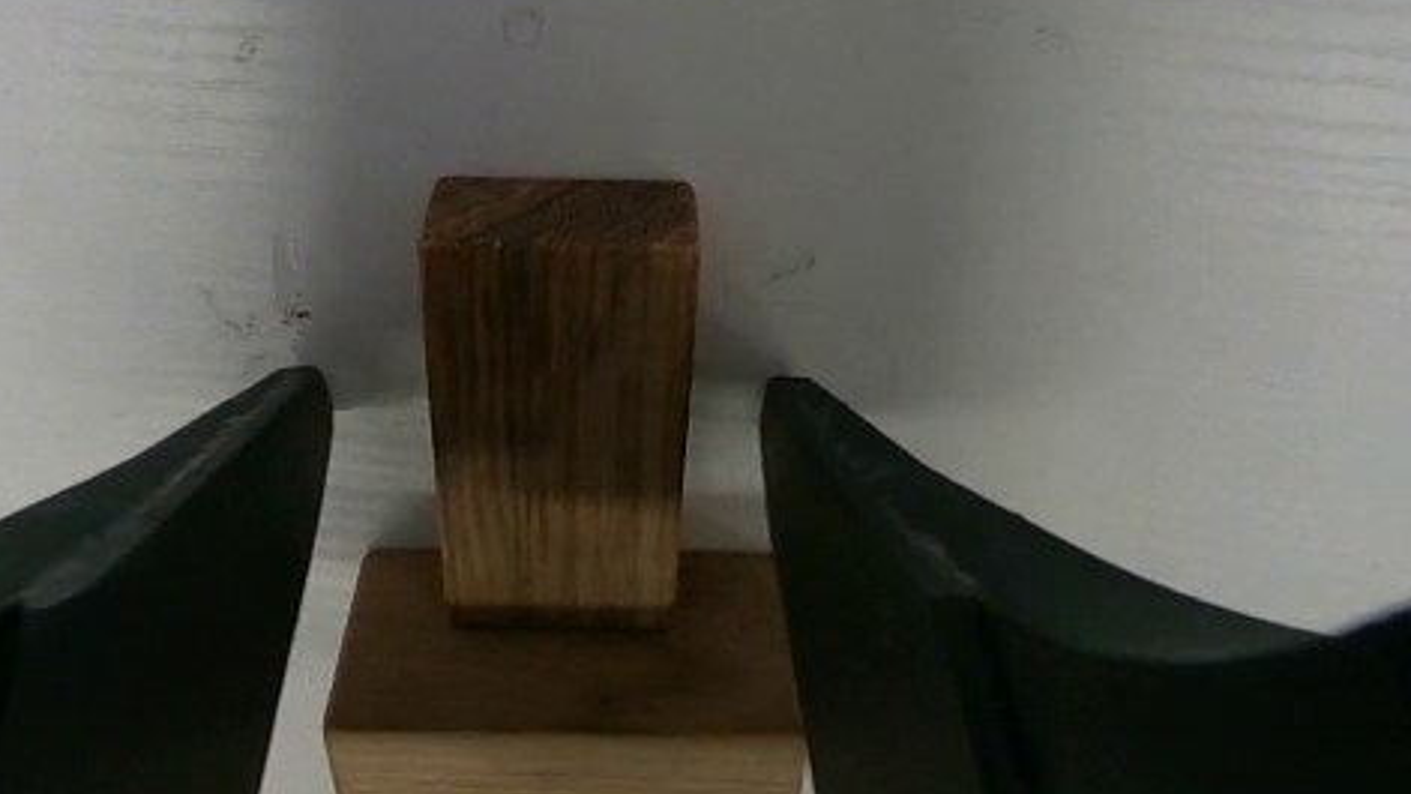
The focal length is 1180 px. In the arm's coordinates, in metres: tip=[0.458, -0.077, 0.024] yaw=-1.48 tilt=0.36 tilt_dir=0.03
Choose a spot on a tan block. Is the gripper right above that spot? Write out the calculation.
Tan block: pixel (564, 711)
Spot straight below the gripper: (544, 398)
Offset right in the picture ~ 0.002 m
Offset up in the picture ~ -0.029 m
Picture right, in the arm's axes = (cos(yaw), sin(yaw)) = (cos(-1.48), sin(-1.48)) = (0.091, -0.996)
Picture up, in the arm's axes = (-sin(yaw), cos(yaw)) = (0.996, 0.091)
Move = offset right * picture right + offset up * picture up = 0.002 * (0.091, -0.996) + (-0.029) * (0.996, 0.091) = (-0.029, -0.005) m
Target = tip + move = (0.458, -0.077) + (-0.029, -0.005) = (0.429, -0.082) m
Length of the move = sqrt((-0.029)**2 + (-0.005)**2) = 0.029 m
Lined up (within 0.02 m)? 0.029 >= 0.02, so no
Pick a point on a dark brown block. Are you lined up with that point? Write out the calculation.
Dark brown block: pixel (561, 397)
Spot straight below the gripper: (544, 398)
Offset right in the picture ~ 0.002 m
Offset up in the picture ~ 0.011 m
Picture right, in the arm's axes = (cos(yaw), sin(yaw)) = (cos(-1.48), sin(-1.48)) = (0.091, -0.996)
Picture up, in the arm's axes = (-sin(yaw), cos(yaw)) = (0.996, 0.091)
Move = offset right * picture right + offset up * picture up = 0.002 * (0.091, -0.996) + 0.011 * (0.996, 0.091) = (0.011, -0.001) m
Target = tip + move = (0.458, -0.077) + (0.011, -0.001) = (0.469, -0.078) m
Length of the move = sqrt(0.011**2 + (-0.001)**2) = 0.011 m
Lined up (within 0.02 m)? 0.011 < 0.02, so yes
